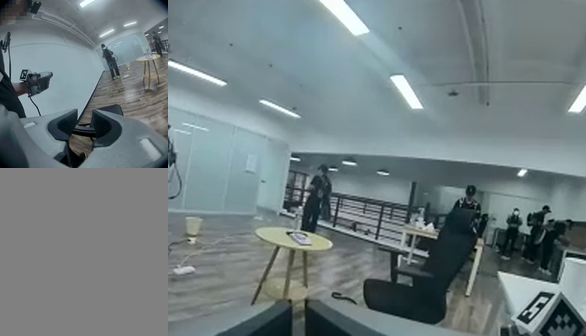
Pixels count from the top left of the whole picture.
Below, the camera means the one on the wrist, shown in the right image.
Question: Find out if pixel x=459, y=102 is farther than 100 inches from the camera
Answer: yes

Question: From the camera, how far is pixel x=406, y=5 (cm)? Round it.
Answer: 271 centimeters

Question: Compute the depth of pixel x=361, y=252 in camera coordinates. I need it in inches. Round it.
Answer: 163 inches

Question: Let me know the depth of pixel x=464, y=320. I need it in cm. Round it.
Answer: 221 centimeters

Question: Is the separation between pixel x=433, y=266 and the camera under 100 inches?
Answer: yes

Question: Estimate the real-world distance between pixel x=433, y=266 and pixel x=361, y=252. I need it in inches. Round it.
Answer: 108 inches

